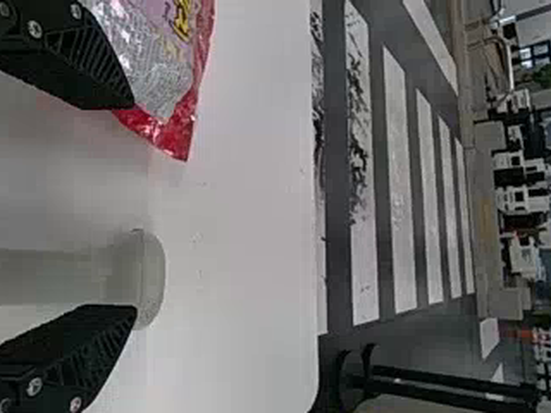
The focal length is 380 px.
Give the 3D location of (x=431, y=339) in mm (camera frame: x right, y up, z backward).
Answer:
(1478, -1272, -3573)

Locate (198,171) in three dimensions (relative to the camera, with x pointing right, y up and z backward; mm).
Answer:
(-77, 35, -371)

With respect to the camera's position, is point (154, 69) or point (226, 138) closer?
point (154, 69)

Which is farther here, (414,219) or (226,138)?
(414,219)

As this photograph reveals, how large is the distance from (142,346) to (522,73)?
14126mm

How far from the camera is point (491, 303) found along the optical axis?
5.635m

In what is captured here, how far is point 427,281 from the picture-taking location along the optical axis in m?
3.646

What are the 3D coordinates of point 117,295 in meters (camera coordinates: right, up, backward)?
(-0.119, -0.067, -0.279)

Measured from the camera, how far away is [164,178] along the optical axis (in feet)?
1.105

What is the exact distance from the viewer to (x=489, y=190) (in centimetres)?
684.6

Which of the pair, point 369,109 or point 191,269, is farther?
point 369,109

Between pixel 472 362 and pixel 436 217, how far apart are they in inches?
91.01

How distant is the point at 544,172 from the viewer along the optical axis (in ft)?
27.200

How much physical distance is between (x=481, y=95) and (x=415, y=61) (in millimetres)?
3413

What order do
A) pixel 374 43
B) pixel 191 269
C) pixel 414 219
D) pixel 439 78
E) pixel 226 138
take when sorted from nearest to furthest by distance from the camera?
pixel 191 269 → pixel 226 138 → pixel 374 43 → pixel 414 219 → pixel 439 78

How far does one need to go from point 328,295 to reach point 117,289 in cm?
188.6

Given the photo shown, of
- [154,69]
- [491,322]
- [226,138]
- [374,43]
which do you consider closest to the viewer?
[154,69]

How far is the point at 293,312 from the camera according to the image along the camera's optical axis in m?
0.478

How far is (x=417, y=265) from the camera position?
341.8 cm

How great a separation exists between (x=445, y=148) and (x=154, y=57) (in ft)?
16.793

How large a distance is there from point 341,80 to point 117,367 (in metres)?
2.453

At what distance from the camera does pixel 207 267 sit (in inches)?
14.47

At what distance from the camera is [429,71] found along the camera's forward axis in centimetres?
455.3
